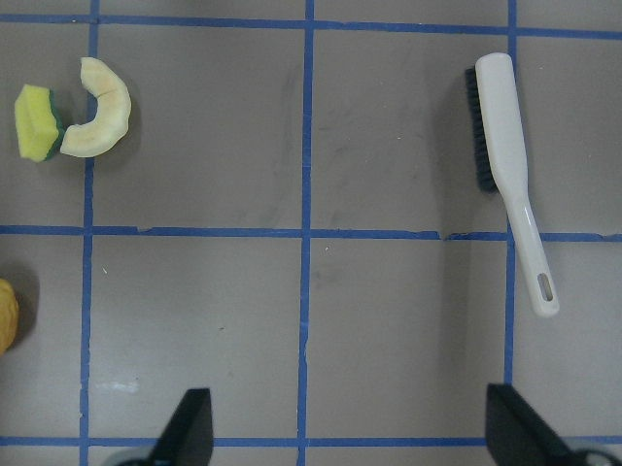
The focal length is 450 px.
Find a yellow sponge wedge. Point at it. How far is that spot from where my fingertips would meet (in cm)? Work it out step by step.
Where the fingertips would meet: pixel (347, 398), depth ≈ 16.0 cm
Yellow sponge wedge: pixel (36, 123), depth ≈ 46.7 cm
Forward = object depth − fingertip depth = 46.7 − 16.0 = 30.7 cm
Right of the fingertips ≈ -30.3 cm
Down from the fingertips ≈ -17.1 cm
Total distance = √(forward² + right² + down²) = √(30.7² + (-30.3)² + (-17.1)²) = 46.4 cm
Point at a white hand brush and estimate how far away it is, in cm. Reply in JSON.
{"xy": [510, 166], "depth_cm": 46.3}
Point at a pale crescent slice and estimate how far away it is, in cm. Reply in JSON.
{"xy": [115, 109], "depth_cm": 48.1}
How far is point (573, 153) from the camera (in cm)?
52.0
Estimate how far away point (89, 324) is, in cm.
50.2
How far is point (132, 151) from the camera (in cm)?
50.5
